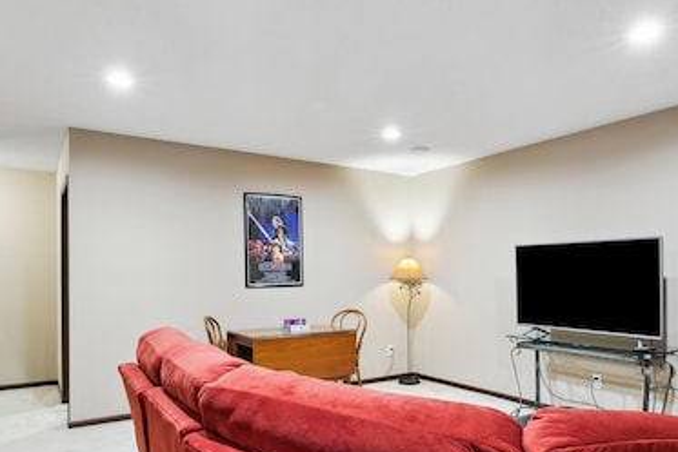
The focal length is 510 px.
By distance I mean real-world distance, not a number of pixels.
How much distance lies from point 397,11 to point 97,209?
10.1ft

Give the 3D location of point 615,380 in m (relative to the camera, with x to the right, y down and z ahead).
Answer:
(2.17, 1.22, 3.79)

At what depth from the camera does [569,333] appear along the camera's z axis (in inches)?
164

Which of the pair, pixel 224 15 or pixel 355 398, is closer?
pixel 355 398

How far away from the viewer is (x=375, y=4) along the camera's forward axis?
239 cm

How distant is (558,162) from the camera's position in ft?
14.6

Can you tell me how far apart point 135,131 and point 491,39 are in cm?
304

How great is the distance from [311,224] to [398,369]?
2002 mm

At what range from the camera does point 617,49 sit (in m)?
2.78

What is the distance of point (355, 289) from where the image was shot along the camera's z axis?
5.63 meters

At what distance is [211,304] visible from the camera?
4796 millimetres

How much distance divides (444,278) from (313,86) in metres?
2.92

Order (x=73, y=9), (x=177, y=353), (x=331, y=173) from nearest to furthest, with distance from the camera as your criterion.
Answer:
(x=177, y=353) < (x=73, y=9) < (x=331, y=173)

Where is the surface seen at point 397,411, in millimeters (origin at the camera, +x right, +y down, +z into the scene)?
(116, 368, 968)

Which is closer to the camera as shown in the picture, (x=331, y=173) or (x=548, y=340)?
(x=548, y=340)

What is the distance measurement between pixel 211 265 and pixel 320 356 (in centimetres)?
134

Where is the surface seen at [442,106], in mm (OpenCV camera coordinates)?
(742, -830, 3695)

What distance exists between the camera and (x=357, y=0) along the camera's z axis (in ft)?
7.77

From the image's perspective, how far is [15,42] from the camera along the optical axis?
112 inches

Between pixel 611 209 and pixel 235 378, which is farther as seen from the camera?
pixel 611 209

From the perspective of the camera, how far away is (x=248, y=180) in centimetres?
512

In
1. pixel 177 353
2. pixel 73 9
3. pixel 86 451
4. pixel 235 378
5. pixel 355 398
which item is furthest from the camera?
pixel 86 451

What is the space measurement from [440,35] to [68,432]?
152 inches
